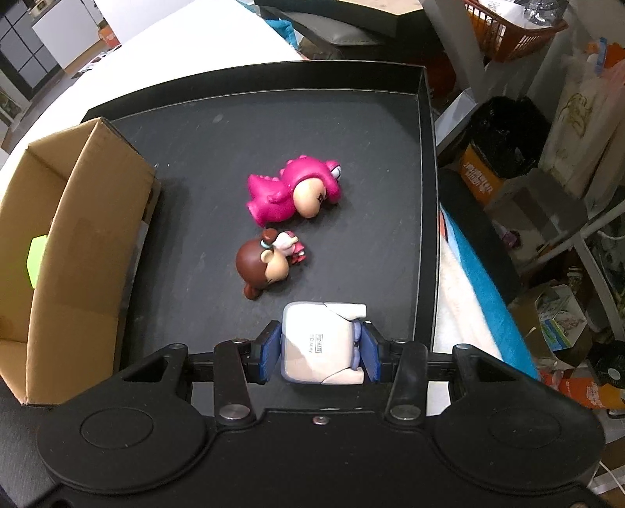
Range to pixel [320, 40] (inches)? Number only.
13.1

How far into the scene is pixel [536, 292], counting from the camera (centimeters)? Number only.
42.6

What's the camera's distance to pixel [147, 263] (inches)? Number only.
8.6

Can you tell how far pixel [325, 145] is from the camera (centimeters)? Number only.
22.5

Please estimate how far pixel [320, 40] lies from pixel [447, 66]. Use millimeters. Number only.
333

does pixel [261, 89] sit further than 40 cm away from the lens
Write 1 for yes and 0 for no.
0

